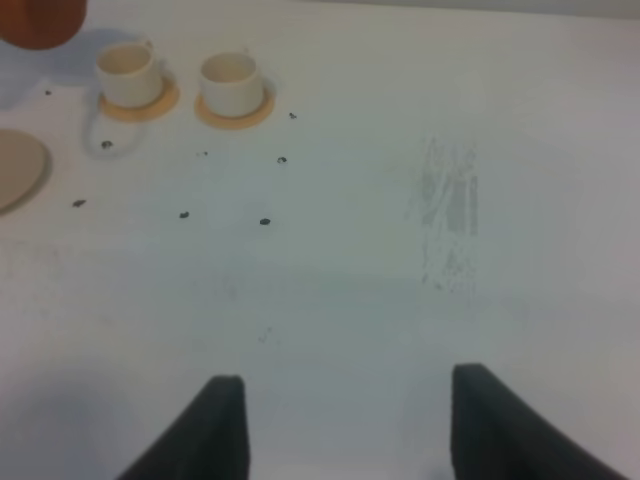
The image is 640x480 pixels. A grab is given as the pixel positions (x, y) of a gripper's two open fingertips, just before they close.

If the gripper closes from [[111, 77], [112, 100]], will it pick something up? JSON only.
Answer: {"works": false, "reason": "too_narrow"}

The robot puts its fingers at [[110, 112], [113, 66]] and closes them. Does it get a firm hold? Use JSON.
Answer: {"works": true}

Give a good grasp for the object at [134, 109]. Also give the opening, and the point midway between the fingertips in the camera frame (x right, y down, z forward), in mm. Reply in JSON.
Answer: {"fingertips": [[91, 89], [175, 80]], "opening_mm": 77, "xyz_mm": [-172, -149, 566]}

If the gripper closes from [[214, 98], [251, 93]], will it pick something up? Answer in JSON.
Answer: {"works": false, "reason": "too_narrow"}

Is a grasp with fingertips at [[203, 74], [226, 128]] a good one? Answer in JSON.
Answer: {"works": true}

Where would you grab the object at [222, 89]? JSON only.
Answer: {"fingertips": [[190, 101], [274, 90]]}

